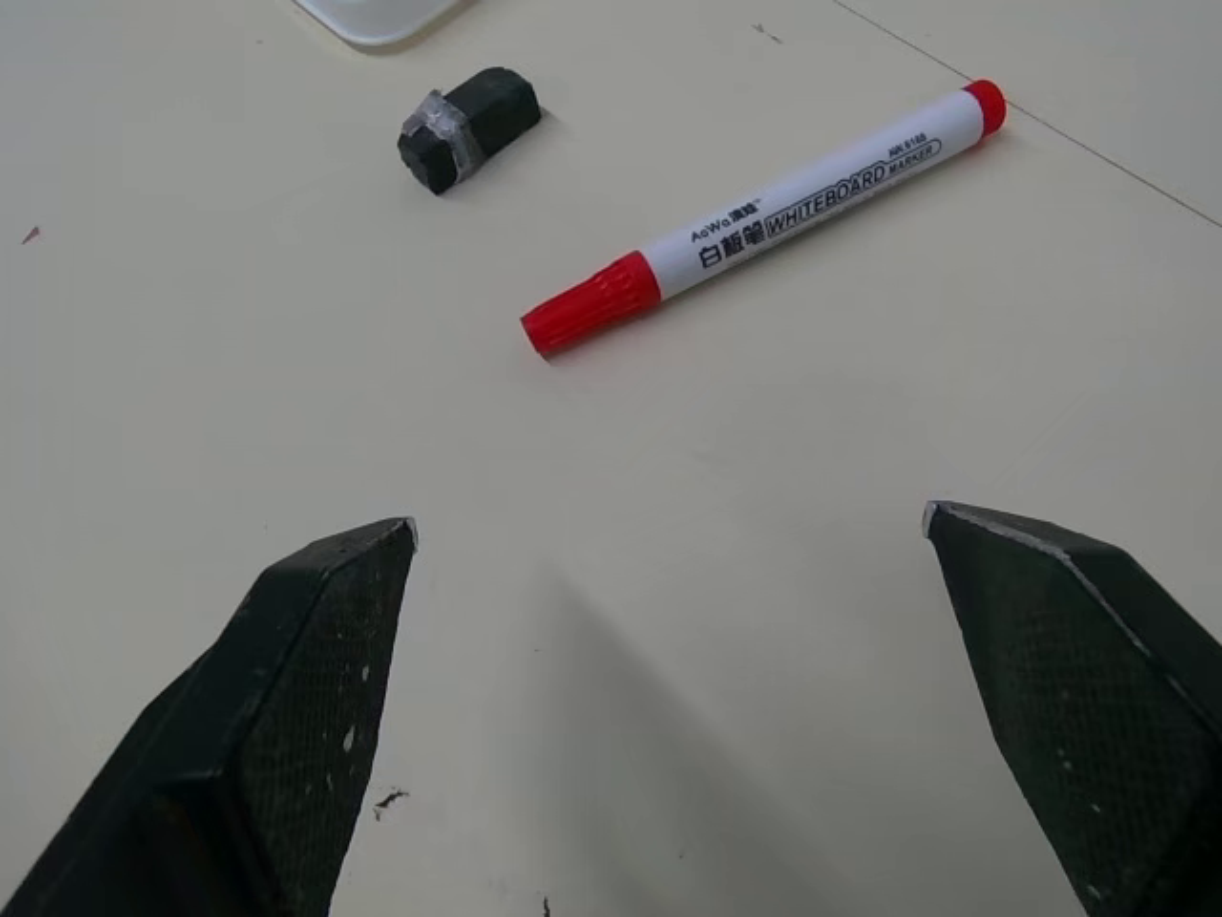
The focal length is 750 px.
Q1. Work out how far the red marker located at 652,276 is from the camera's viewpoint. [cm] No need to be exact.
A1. 17 cm

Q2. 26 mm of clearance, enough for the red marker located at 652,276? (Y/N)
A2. Y

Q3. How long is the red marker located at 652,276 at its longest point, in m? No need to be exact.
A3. 0.13 m

